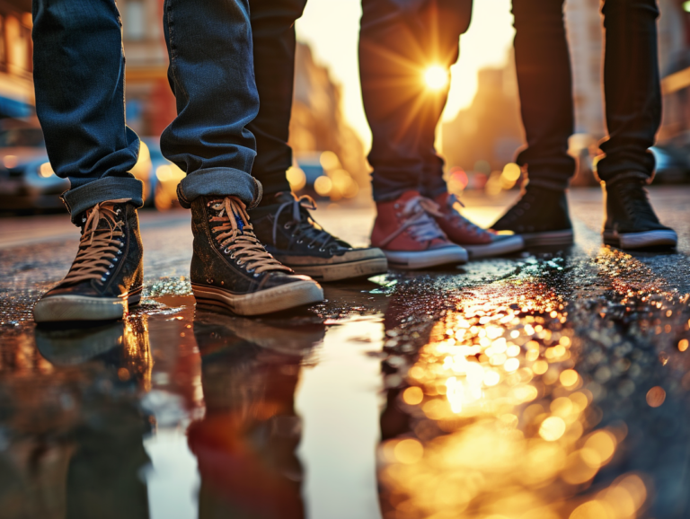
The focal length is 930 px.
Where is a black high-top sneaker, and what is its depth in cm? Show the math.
Position in the image: (312, 242)
Edge pixels: (252, 210), (382, 273)
Size in pixels = √((382 − 252)² + (273 − 210)²) = 144 px
Physical size ≈ 25.5 cm
Distance from the camera = focal length × physical size ÷ size in pixels = 930 × 25.5 ÷ 144 = 164.7 cm
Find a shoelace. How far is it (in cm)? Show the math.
Position in the image: (98, 244)
Edge pixels: (84, 280), (117, 199)
Size in pixels = √((117 − 84)² + (280 − 199)²) = 87 px
Physical size ≈ 13.2 cm
Distance from the camera = focal length × physical size ÷ size in pixels = 930 × 13.2 ÷ 87 = 141.1 cm
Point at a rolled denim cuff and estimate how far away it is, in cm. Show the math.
Position in the image: (219, 186)
Edge pixels: (177, 186), (262, 189)
Size in pixels = √((262 − 177)² + (189 − 186)²) = 85 px
Physical size ≈ 13.0 cm
Distance from the camera = focal length × physical size ÷ size in pixels = 930 × 13.0 ÷ 85 = 142.2 cm
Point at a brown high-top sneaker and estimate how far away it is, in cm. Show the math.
Position in the image: (240, 263)
Edge pixels: (191, 215), (287, 309)
Size in pixels = √((287 − 191)² + (309 − 215)²) = 134 px
Physical size ≈ 20.0 cm
Distance from the camera = focal length × physical size ÷ size in pixels = 930 × 20.0 ÷ 134 = 138.8 cm
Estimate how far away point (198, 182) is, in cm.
141.2
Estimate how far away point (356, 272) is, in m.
1.606
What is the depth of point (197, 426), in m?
0.942
